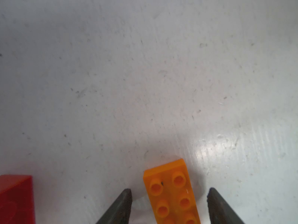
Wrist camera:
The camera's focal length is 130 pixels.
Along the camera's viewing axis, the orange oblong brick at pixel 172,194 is 8cm out.
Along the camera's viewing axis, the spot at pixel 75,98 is 9cm out.
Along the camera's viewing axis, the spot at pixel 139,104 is 9cm out.
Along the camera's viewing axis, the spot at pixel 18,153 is 10cm out.
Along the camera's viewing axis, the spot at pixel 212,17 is 8cm out.
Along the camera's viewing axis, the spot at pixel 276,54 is 8cm out.
